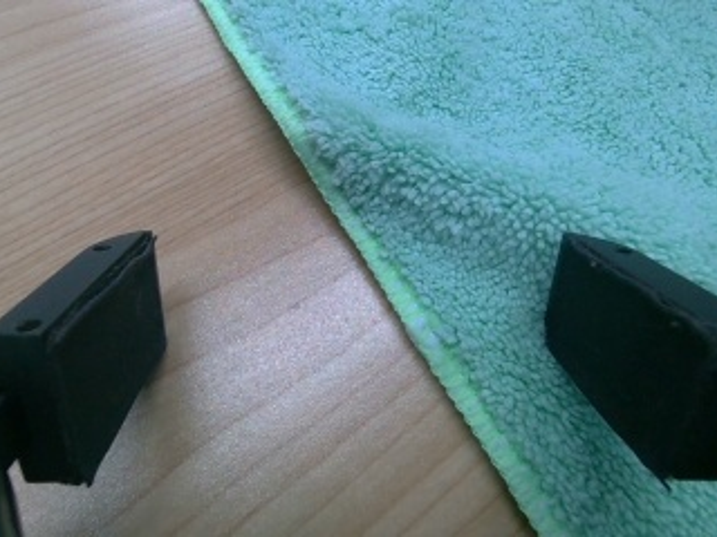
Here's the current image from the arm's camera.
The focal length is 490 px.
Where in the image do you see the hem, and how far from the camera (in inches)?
(390, 283), 4 inches
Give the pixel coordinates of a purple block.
I can't answer that: there isn't a purple block in the photo.
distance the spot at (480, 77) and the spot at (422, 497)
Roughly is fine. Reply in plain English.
The spot at (480, 77) and the spot at (422, 497) sit about 4 inches from each other.
